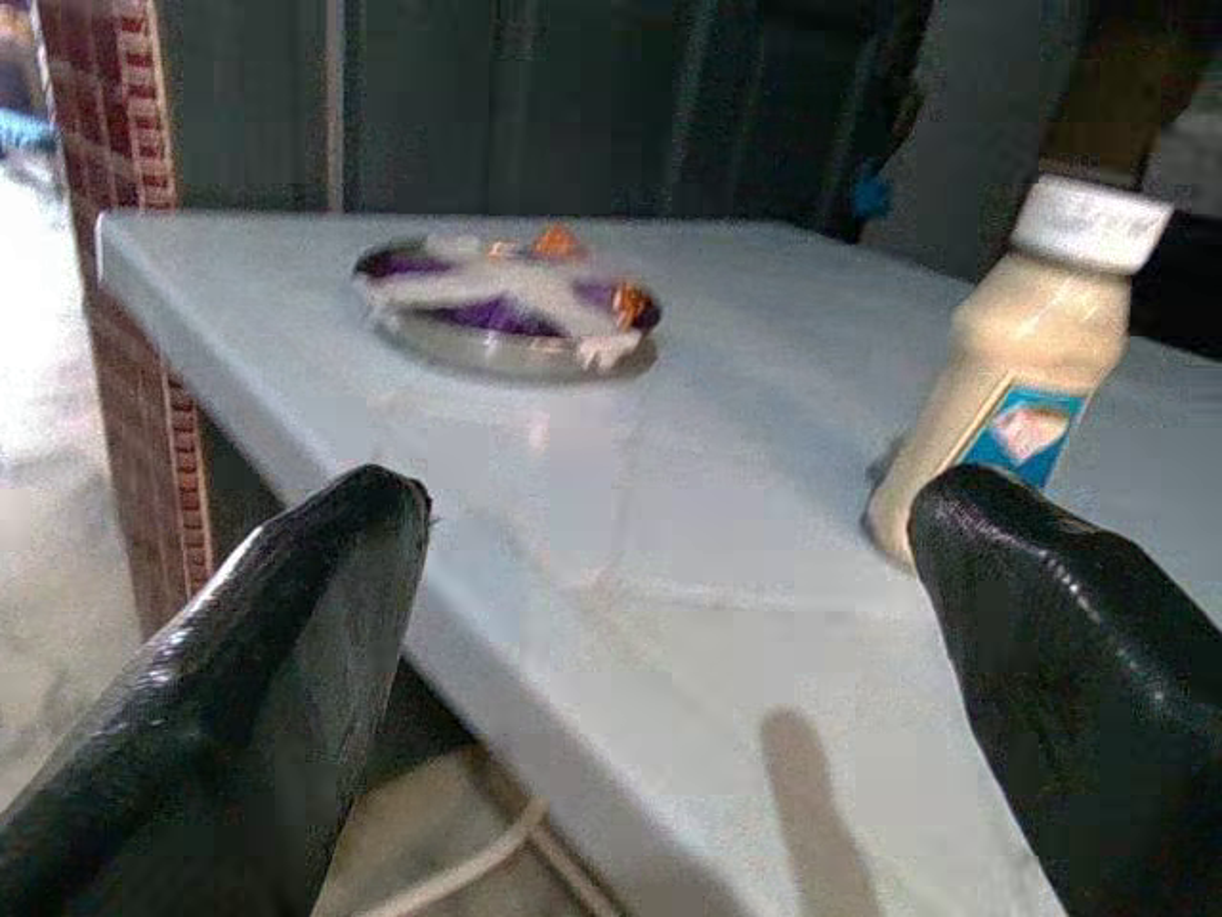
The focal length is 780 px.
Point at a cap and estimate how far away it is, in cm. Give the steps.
Pixel: (1083, 224)
Endpoints: (1082, 263), (1101, 185)
Apparent span = √((1101 − 1082)² + (263 − 185)²) = 80 px
True span ≈ 2.2 cm
Depth = focal length × true span ÷ apparent span = 780 × 2.2 ÷ 80 = 21.5 cm
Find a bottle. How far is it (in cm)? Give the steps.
Pixel: (1041, 329)
Endpoints: (951, 335), (1081, 411)
Apparent span = √((1081 − 951)² + (411 − 335)²) = 151 px
True span ≈ 4.6 cm
Depth = focal length × true span ÷ apparent span = 780 × 4.6 ÷ 151 = 23.8 cm
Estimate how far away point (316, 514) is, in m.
0.079
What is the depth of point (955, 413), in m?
0.264
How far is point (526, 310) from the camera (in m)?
0.394
